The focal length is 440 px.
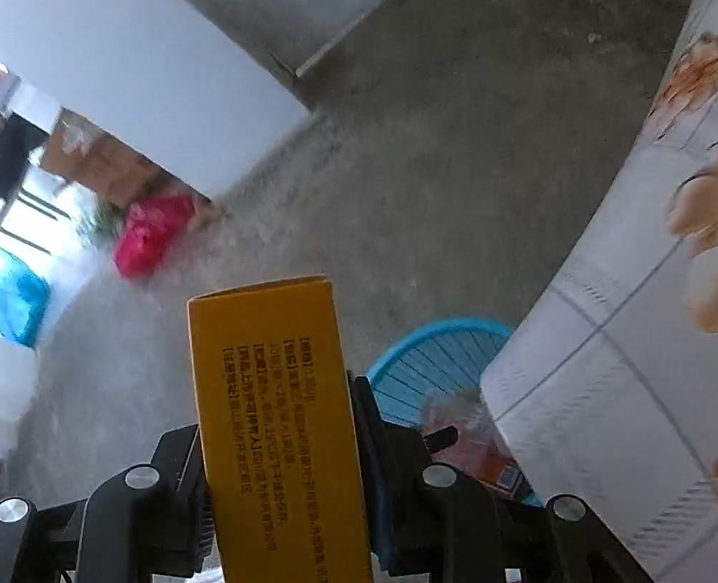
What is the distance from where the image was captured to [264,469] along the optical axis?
0.265ft

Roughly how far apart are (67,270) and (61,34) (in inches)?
46.62

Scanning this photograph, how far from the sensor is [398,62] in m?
0.99

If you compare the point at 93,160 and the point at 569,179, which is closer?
the point at 569,179

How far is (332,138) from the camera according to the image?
3.288 ft

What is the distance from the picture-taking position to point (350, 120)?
998 mm

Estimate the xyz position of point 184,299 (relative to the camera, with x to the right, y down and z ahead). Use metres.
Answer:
(-0.438, 0.020, 1.059)

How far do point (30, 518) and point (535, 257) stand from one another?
679mm

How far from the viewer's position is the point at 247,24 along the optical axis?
118.1cm

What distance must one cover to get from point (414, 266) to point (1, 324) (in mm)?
1782

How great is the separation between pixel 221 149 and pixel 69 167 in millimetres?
589

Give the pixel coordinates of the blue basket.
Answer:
(406, 367)

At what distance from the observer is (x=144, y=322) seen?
1.12 metres

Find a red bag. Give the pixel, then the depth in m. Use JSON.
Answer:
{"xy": [151, 234], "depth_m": 1.209}

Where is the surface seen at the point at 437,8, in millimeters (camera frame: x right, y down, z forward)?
(239, -750, 1009)

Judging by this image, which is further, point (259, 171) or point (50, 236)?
point (50, 236)

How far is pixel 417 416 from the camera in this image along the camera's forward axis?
51.1 cm

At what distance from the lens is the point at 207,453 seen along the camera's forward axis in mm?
80

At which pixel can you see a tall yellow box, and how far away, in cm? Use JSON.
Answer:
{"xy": [284, 459], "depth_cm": 8.2}

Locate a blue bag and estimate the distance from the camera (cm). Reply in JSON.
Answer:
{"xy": [16, 298], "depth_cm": 151.9}

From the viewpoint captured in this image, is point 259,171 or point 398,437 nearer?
point 398,437
